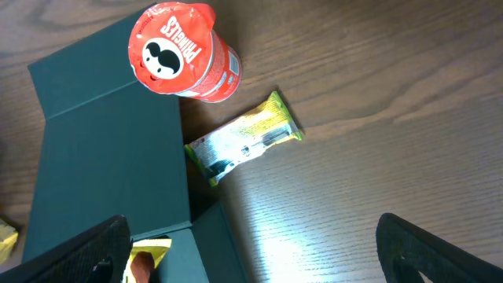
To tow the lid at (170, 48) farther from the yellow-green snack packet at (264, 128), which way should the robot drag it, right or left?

left

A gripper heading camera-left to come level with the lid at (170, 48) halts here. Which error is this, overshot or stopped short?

stopped short

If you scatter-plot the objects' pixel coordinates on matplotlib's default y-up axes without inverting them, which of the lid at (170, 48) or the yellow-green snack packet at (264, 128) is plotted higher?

the yellow-green snack packet

